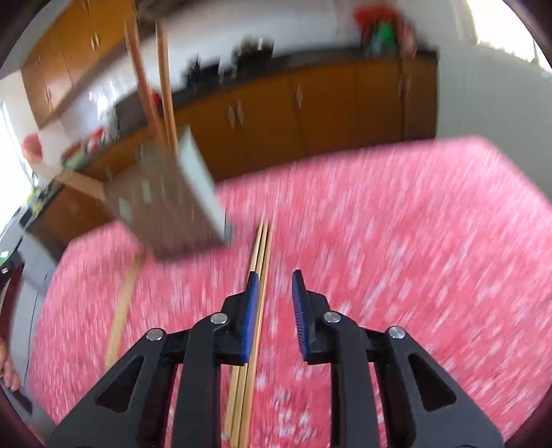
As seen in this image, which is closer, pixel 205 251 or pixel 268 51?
pixel 205 251

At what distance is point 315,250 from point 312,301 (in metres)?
0.15

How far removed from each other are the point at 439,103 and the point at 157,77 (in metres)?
2.40

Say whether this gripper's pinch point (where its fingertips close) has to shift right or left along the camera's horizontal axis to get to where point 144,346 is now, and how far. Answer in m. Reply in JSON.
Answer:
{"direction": "left", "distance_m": 0.050}

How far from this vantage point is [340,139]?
4.562 ft

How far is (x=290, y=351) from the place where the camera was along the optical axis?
168 millimetres

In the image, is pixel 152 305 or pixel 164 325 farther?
pixel 152 305

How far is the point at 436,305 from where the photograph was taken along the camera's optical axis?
152 mm

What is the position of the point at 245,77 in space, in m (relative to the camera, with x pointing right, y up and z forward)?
(-0.181, 0.882, 1.047)

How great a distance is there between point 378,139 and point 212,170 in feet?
4.17

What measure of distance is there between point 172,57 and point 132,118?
681mm

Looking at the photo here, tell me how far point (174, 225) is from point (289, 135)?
1.28 metres

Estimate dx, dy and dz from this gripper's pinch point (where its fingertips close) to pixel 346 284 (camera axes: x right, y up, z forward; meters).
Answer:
(0.070, -0.025, 0.072)

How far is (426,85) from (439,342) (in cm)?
175.3

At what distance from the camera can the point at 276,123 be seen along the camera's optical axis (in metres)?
1.28

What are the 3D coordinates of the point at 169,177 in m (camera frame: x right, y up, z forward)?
(-0.105, 0.046, 0.191)

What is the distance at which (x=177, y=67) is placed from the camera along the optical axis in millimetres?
1319

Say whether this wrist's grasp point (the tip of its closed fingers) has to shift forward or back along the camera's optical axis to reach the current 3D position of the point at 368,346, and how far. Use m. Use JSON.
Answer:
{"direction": "back", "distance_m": 0.063}

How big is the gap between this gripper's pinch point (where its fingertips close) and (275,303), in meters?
0.09

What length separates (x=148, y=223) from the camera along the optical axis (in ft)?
0.75

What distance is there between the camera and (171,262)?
284 millimetres

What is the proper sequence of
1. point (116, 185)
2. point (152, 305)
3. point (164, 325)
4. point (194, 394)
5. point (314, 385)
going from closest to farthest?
point (194, 394), point (314, 385), point (116, 185), point (164, 325), point (152, 305)

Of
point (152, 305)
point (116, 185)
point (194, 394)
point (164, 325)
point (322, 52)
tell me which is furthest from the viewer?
point (322, 52)

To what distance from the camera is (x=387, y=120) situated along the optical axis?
1.27m

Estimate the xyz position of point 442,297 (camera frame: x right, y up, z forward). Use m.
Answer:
(0.166, -0.073, 0.154)

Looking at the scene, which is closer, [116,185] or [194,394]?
[194,394]

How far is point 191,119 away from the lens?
1.19 metres
